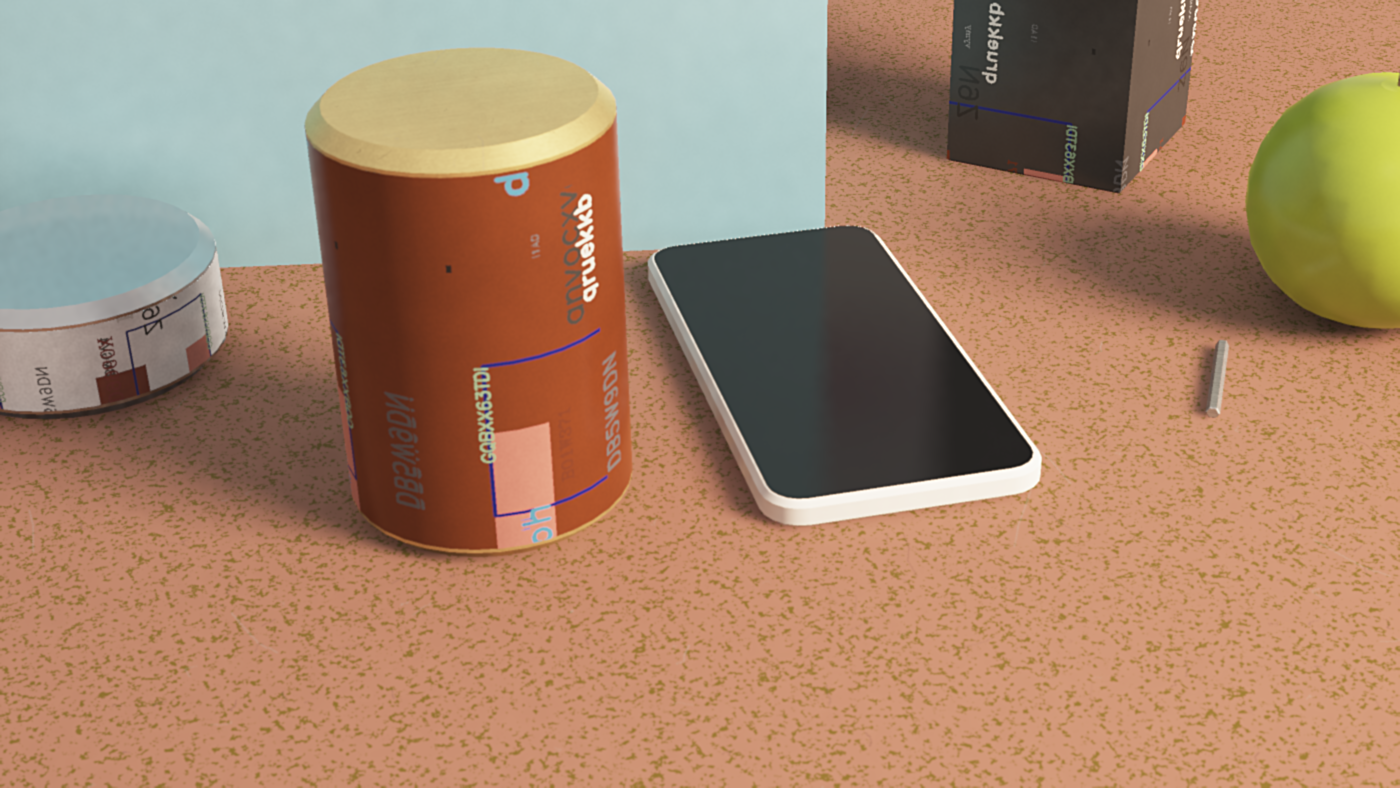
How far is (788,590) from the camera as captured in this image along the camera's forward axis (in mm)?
484

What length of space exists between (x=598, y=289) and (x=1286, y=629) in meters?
0.181

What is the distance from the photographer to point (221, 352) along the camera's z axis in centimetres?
59.5

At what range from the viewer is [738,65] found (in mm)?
621

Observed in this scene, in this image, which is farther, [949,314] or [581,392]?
[949,314]

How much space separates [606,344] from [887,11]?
406 millimetres

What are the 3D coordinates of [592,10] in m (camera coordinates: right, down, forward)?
(-0.033, -0.117, 0.609)

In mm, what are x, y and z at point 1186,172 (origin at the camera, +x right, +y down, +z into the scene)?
(170, -77, 696)

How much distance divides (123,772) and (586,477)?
5.18 inches

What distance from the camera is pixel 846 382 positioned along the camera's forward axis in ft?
1.821

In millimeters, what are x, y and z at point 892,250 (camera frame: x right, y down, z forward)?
(63, -47, 646)

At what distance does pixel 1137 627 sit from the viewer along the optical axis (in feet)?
1.534

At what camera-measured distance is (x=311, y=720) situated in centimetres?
44.4

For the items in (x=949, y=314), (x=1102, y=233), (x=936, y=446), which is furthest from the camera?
(x=1102, y=233)

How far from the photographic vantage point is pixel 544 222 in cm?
45.5

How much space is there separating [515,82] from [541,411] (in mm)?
80

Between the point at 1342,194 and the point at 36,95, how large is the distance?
39.0 centimetres

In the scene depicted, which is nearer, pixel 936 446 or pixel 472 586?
pixel 472 586

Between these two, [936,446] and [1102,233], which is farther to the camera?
[1102,233]

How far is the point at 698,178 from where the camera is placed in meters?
0.639

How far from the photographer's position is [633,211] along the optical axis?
0.643 m

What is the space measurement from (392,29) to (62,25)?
99 mm

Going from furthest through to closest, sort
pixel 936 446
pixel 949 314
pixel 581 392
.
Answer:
pixel 949 314
pixel 936 446
pixel 581 392
